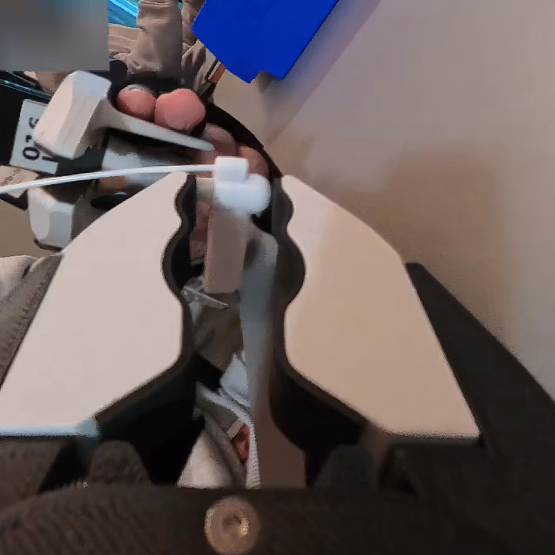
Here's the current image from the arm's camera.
depth of the point at 472,64 Answer: 211 mm
Looking at this photo, what's the depth of the point at 17,367? Answer: 71 mm
Measured from the camera, is the point at 310,164 farther than the point at 134,136? True or false? Answer: True
Which one is closer up, the point at 539,201 or the point at 178,54? Answer: The point at 539,201
The point at 98,361: more than 100 mm from the lens or not? True or false? Answer: False
Give an estimate of the distance between the point at 539,201 and the point at 472,64. Answer: 89 mm
